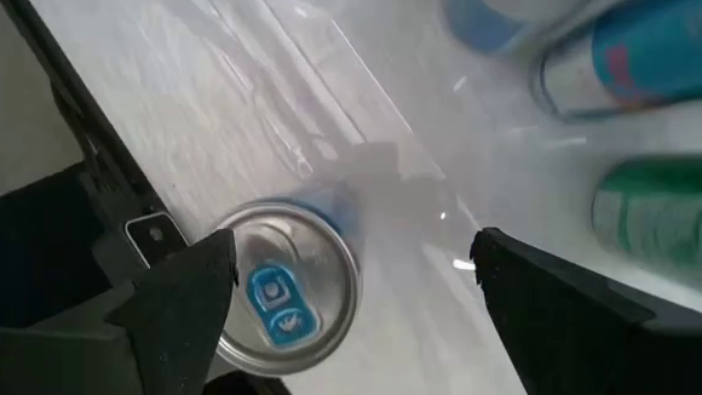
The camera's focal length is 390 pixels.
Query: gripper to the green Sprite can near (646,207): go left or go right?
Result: Looks like right.
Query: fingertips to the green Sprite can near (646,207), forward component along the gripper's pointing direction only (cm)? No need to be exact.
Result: Around 6 cm forward.
